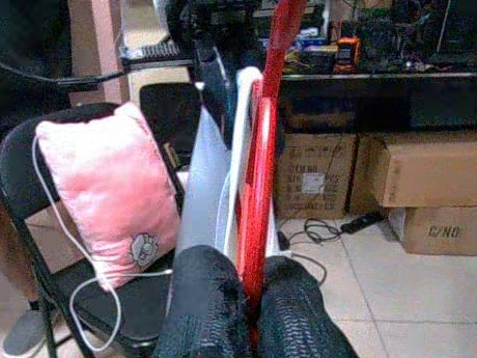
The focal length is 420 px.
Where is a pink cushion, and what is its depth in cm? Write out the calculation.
Position in the image: (108, 170)
Endpoints: (88, 122), (147, 267)
Span in the image = √((147 - 88)² + (267 - 122)²) = 157 px
Real span ≈ 33.6 cm
Distance from the camera = focal length · real span / span in the image = 420 · 33.6 / 157 = 89.9 cm
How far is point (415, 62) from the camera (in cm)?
135.1
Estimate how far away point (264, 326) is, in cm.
7.3
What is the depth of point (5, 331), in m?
1.313
